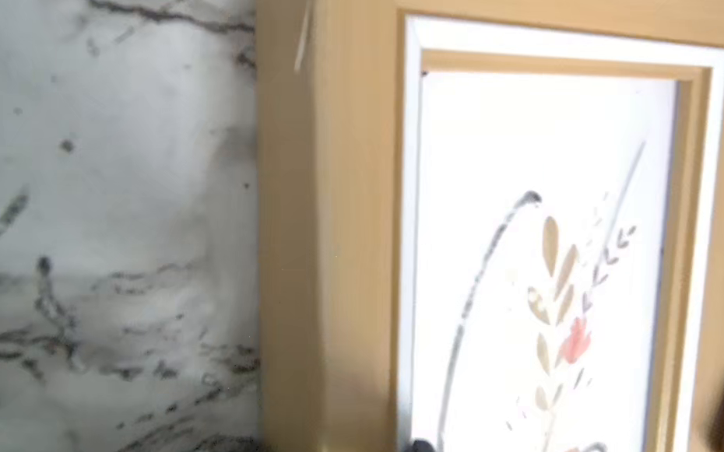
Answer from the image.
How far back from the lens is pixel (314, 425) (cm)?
Approx. 8.0 centimeters.
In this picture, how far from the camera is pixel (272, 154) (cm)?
Approx. 7.9 centimeters.
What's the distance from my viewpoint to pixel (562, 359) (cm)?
Approx. 13.6 centimeters.
